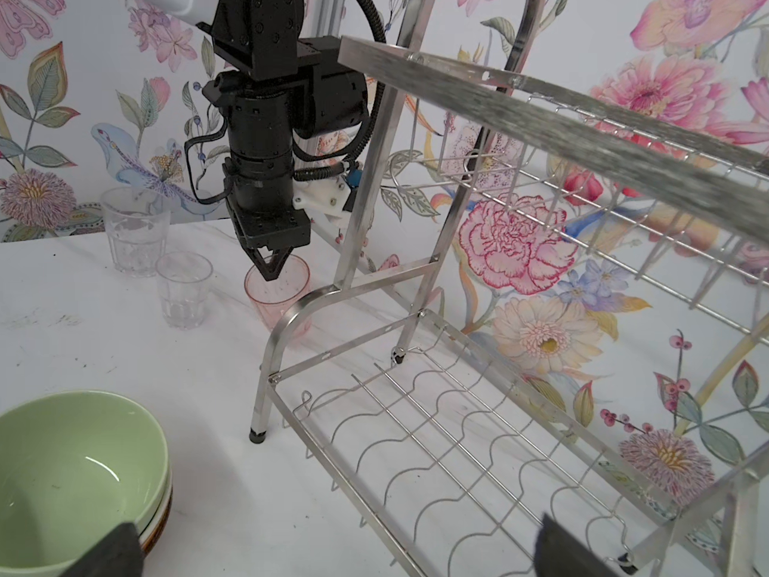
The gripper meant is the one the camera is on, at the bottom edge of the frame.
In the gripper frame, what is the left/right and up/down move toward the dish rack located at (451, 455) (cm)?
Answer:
Right by 13.5 cm, then down by 24.4 cm.
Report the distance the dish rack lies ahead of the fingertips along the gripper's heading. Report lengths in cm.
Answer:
27.1 cm.
